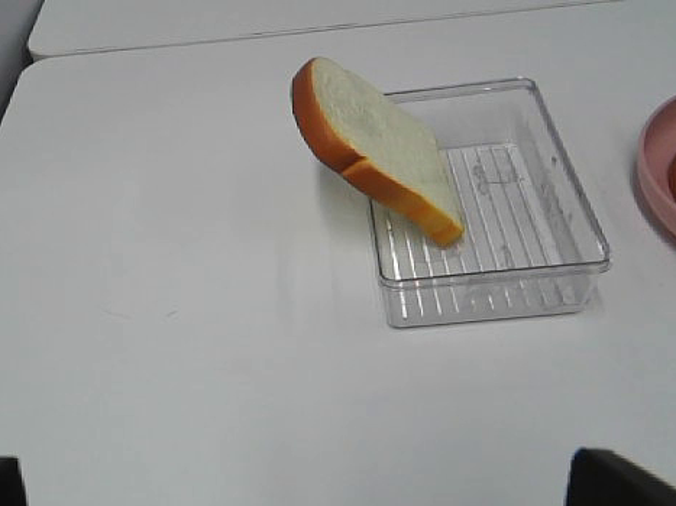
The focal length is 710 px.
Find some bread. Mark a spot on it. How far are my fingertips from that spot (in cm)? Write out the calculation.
Where the fingertips would meet: pixel (293, 502), depth ~ 12.1 cm
Bread: pixel (356, 130), depth ~ 44.2 cm
Ahead = object depth - fingertip depth = 44.2 - 12.1 = 32.1 cm
Right of the fingertips ~ 3.9 cm
Down from the fingertips ~ -14.6 cm
Straight-line distance = sqrt(ahead**2 + right**2 + down**2) = sqrt(32.1**2 + 3.9**2 + (-14.6)**2) = 35.5 cm
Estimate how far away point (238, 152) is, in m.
0.577
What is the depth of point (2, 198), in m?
0.564
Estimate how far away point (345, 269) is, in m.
0.484
